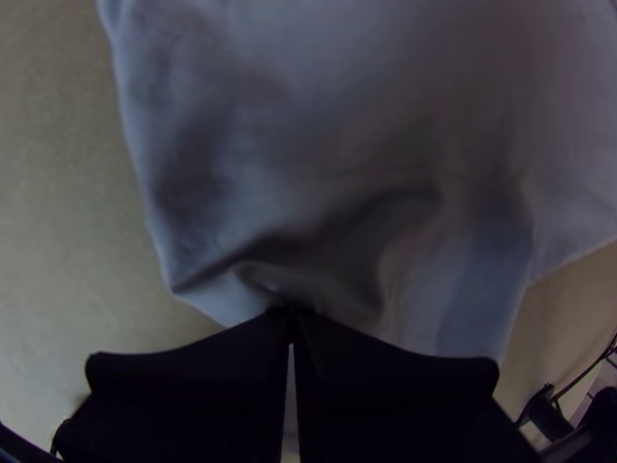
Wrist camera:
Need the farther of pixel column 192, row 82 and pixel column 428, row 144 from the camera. Between pixel column 428, row 144 and pixel column 192, row 82, the one that lies farther from the camera is pixel column 428, row 144.
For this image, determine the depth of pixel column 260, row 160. The distance from the camera to pixel column 260, row 160 is 0.102m.
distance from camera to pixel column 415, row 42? From where the picture was taken, pixel column 415, row 42 is about 0.104m away.
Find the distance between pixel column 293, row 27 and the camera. Pixel column 293, row 27 has a depth from the camera of 0.093m.
